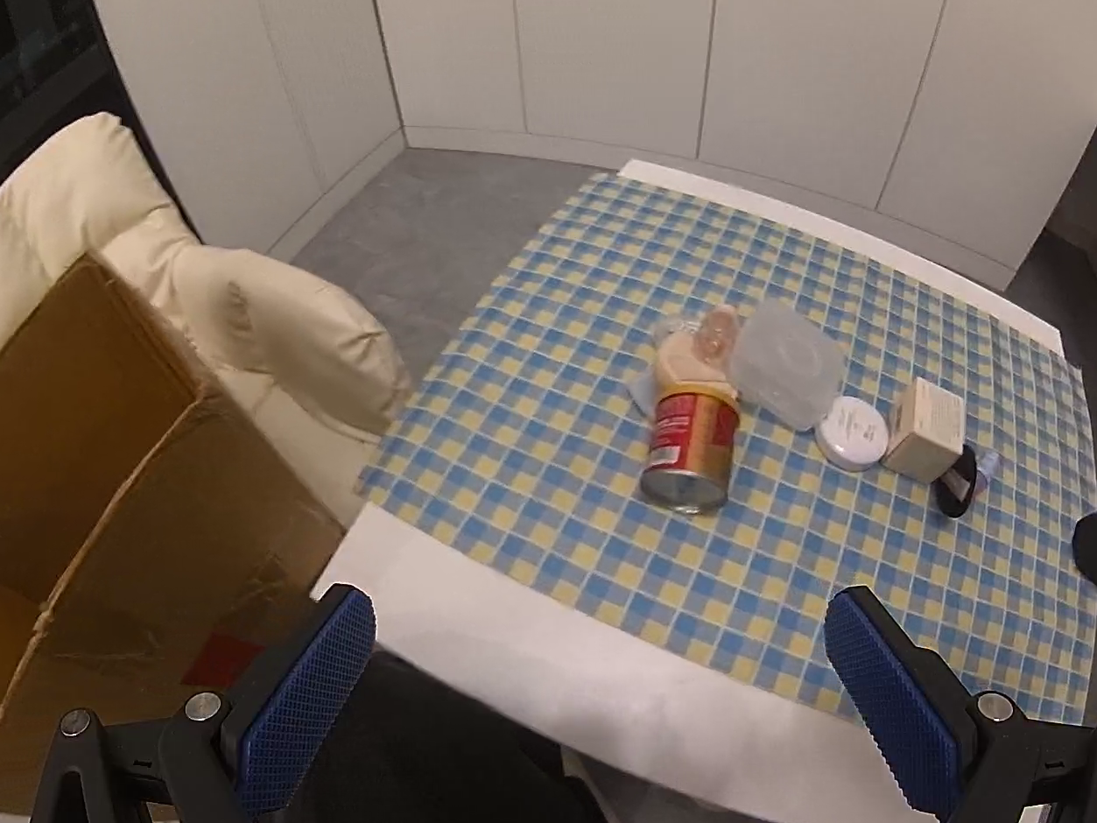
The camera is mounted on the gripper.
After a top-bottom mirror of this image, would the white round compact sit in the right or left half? right
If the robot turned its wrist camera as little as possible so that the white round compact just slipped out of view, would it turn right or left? left
